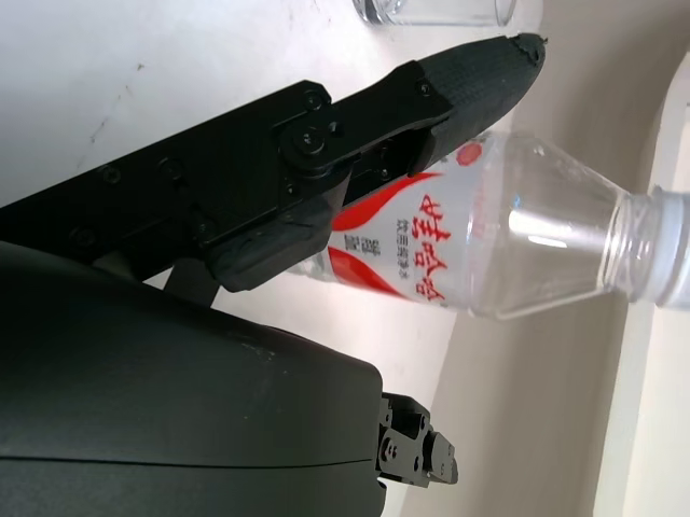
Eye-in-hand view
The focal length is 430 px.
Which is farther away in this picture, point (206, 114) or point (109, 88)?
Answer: point (206, 114)
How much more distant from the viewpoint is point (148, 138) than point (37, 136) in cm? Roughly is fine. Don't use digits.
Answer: three centimetres
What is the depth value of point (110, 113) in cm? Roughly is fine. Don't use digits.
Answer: fourteen centimetres
